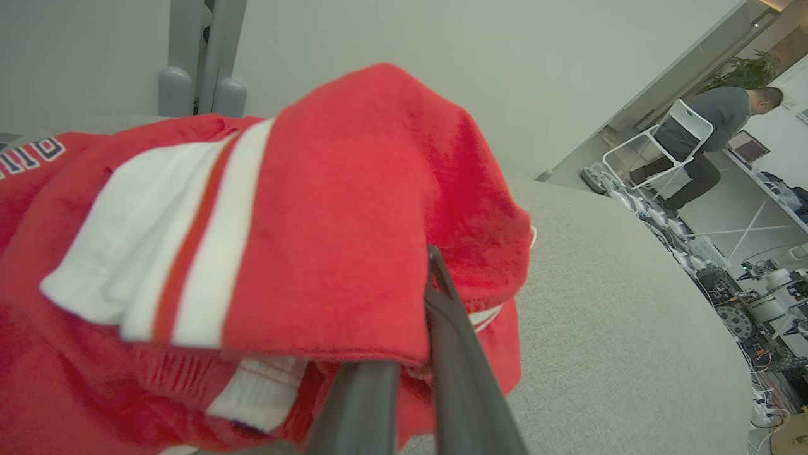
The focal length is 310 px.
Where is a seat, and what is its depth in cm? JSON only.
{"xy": [680, 114], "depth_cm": 223.7}
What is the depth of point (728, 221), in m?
2.559
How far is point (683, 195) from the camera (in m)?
2.477
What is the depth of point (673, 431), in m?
0.292
